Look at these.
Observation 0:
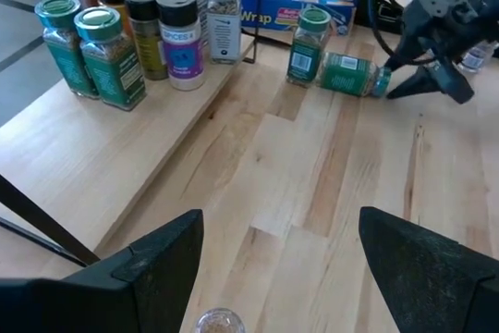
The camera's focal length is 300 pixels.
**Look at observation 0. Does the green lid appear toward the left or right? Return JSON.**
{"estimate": "left"}

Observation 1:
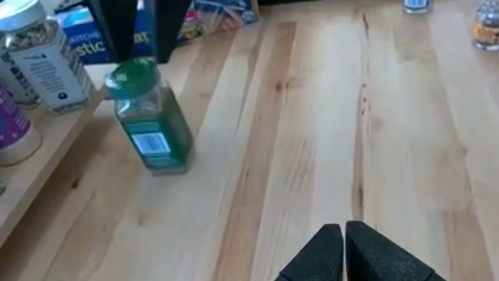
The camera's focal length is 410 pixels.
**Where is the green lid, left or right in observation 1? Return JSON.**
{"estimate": "left"}

